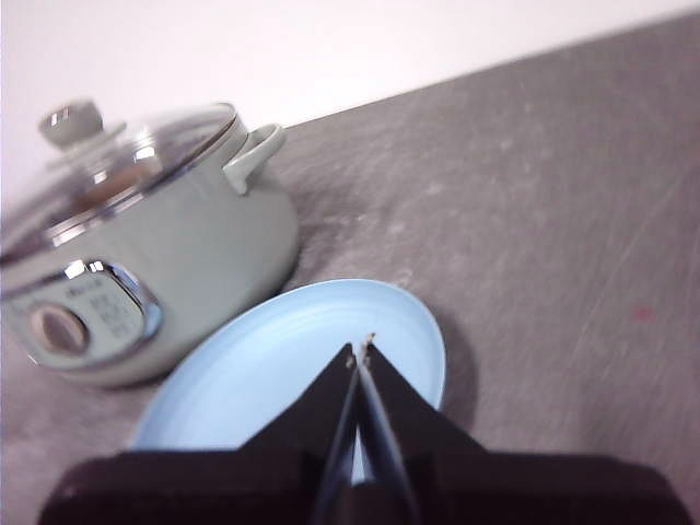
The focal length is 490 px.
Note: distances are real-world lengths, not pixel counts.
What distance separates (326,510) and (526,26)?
73.5 centimetres

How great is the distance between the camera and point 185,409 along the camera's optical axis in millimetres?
331

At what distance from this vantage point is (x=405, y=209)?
0.46 meters

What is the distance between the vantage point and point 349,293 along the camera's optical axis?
1.153 ft

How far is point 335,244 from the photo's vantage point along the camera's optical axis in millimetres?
457

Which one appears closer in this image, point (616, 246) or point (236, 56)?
point (616, 246)

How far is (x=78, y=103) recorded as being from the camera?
0.38 meters

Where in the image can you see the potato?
(104, 188)

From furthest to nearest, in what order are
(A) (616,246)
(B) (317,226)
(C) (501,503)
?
(B) (317,226) → (A) (616,246) → (C) (501,503)

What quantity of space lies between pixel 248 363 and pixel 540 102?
0.41 m

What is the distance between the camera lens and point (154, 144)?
484 mm

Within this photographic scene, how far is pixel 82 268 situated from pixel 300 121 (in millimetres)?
607

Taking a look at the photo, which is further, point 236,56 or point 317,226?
point 236,56

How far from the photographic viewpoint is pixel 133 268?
0.32 m

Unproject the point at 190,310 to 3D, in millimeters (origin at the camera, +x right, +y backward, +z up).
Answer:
(-119, -349, -35)

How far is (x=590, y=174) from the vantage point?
0.39 metres

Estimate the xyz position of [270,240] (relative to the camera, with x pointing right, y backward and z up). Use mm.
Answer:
(-70, -392, 17)

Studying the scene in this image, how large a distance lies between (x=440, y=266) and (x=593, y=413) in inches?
6.33
